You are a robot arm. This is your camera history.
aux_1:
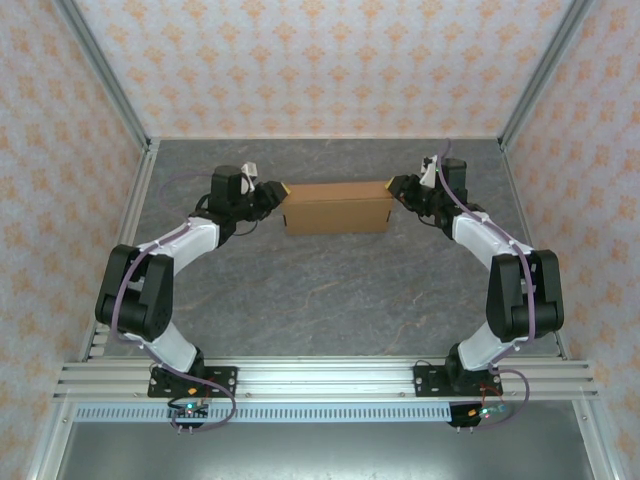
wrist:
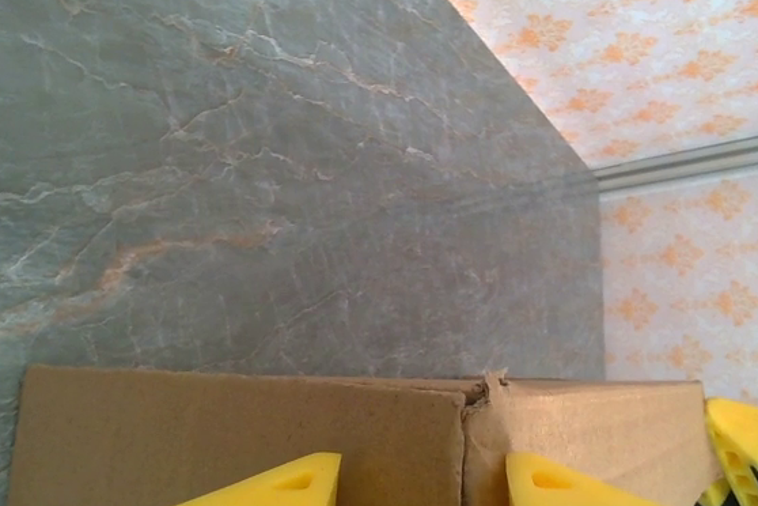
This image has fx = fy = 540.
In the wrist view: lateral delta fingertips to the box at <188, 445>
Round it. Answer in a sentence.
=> The side-to-side move that centers the gripper on the box at <188, 445> is 2 inches to the left.
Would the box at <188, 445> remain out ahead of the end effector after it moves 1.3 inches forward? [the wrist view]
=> no
